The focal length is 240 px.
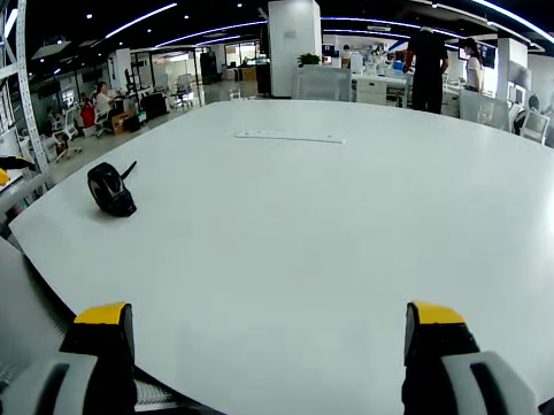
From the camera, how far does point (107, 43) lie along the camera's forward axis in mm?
4206

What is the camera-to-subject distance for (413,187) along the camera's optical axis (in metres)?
0.390

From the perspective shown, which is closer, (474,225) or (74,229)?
(474,225)

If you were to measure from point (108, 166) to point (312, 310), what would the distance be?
383 millimetres

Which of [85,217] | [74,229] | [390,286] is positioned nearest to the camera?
[390,286]

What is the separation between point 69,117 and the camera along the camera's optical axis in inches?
121.65

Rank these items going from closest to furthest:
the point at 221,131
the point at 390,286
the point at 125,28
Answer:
the point at 390,286 < the point at 221,131 < the point at 125,28

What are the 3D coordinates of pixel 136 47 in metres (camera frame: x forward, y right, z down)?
(4.831, -3.906, -4.380)

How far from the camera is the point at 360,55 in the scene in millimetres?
4506

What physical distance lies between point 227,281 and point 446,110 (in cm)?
342.6

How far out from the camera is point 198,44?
16.573 ft

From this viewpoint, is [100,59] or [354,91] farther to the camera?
[100,59]

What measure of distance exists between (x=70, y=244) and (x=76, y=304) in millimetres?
146

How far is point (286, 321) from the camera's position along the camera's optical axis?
0.690ft

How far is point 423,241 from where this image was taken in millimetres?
279

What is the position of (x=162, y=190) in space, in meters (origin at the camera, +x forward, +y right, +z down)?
(0.427, -0.217, -0.031)

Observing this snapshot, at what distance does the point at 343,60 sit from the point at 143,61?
16.688 ft

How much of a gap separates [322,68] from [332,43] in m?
5.257

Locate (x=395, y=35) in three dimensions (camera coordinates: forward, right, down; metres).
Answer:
(4.783, 3.294, -4.591)

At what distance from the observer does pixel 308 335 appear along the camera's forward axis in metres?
0.197

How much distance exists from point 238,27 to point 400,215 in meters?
6.665

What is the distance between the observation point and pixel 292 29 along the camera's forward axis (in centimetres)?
442.6

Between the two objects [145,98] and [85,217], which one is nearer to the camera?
[85,217]
